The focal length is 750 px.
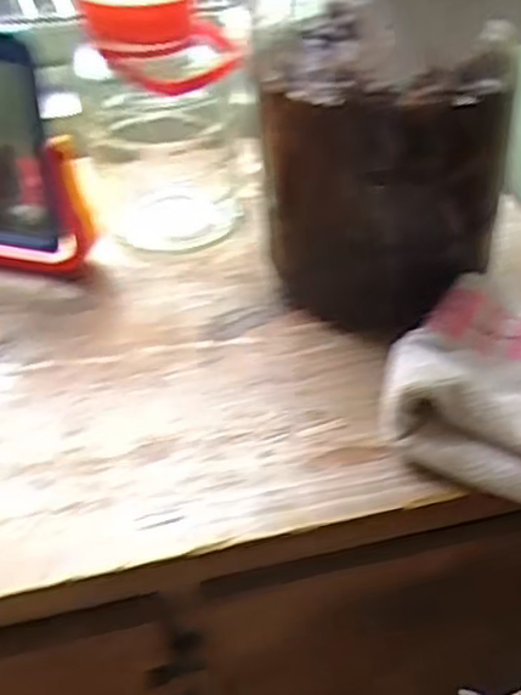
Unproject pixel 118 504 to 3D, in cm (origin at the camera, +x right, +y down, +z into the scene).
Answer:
(-9.6, 11.2, 53.5)

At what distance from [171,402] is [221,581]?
15.1 centimetres

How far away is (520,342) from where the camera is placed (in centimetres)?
59.7

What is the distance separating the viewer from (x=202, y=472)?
553mm

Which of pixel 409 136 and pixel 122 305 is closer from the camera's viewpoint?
pixel 409 136

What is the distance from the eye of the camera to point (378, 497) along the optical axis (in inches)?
20.41

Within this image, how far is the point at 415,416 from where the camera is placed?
52.9cm

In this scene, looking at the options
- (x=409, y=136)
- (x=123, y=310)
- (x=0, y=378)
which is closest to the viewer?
(x=409, y=136)

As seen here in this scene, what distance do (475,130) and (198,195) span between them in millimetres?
333

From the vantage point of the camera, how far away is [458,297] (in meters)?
0.629

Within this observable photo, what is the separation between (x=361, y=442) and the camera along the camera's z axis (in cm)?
56.1

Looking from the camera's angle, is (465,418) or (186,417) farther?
(186,417)

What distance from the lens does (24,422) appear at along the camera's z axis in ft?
2.002

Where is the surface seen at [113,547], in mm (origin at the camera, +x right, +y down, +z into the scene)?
(-94, 133, 502)

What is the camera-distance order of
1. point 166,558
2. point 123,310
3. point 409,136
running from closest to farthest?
point 166,558
point 409,136
point 123,310

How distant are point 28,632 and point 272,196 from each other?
1.316ft

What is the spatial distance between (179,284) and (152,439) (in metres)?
0.209

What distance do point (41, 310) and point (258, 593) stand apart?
1.124ft

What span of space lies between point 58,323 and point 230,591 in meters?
0.302

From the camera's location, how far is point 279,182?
2.175 ft

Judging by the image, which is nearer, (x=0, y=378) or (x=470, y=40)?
(x=470, y=40)

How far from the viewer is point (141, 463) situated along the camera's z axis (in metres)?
0.568

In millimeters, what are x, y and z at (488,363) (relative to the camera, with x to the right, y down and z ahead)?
(180, 13, 573)
